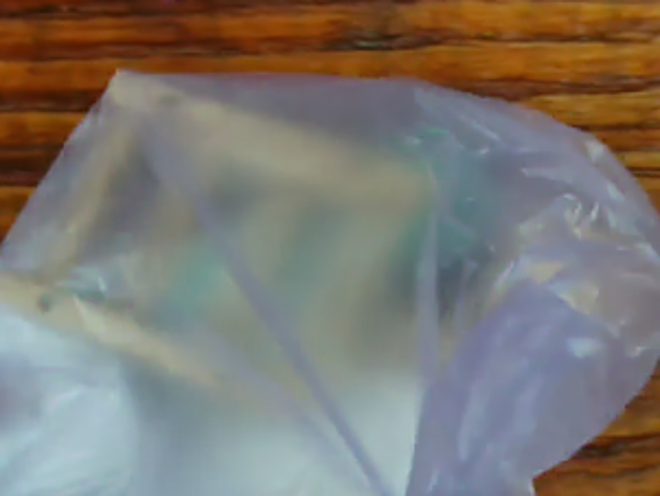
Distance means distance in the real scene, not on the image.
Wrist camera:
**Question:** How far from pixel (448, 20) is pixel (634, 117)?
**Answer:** 11 cm.

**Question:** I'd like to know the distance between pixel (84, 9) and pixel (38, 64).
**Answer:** 3 cm.

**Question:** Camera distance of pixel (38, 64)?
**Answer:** 50 cm.

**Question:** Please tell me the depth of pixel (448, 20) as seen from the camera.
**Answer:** 50 cm.

